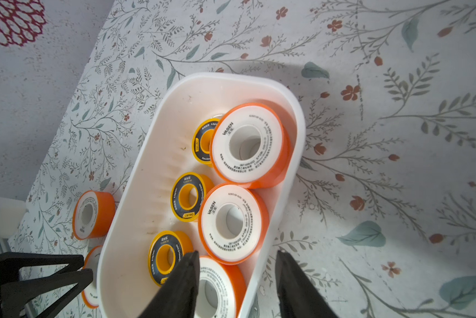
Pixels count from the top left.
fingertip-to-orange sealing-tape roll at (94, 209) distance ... 11.8in.
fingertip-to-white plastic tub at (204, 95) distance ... 6.8in.
